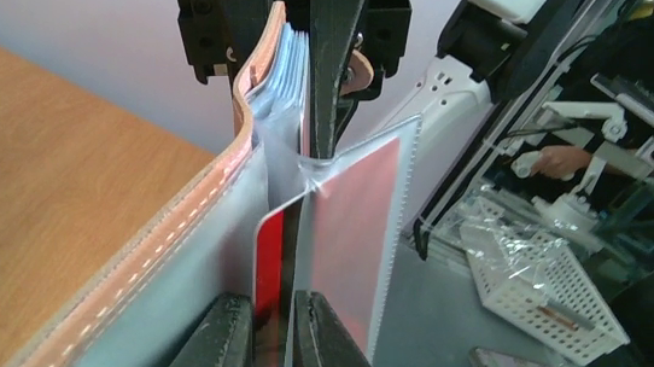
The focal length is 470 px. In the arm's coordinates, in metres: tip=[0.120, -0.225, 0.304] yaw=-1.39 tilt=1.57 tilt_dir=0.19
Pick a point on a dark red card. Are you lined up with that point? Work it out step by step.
Dark red card: at (268, 262)
Going straight down, the gripper lands: below the picture
Gap right in the picture ≈ -0.006 m
Gap up in the picture ≈ 0.001 m
Picture right, in the arm's axes = (cos(yaw), sin(yaw)) = (cos(-1.39), sin(-1.39)) = (0.180, -0.984)
Picture up, in the arm's axes = (-sin(yaw), cos(yaw)) = (0.984, 0.180)
Move = gap right × picture right + gap up × picture up = -0.006 × (0.180, -0.984) + 0.001 × (0.984, 0.180) = (0.000, 0.006) m
Goal = tip + move = (0.120, -0.225) + (0.000, 0.006) = (0.120, -0.219) m
Length of the move = √(0.000² + 0.006²) = 0.006 m
Lined up (within 0.02 m)? 0.006 < 0.02, so yes
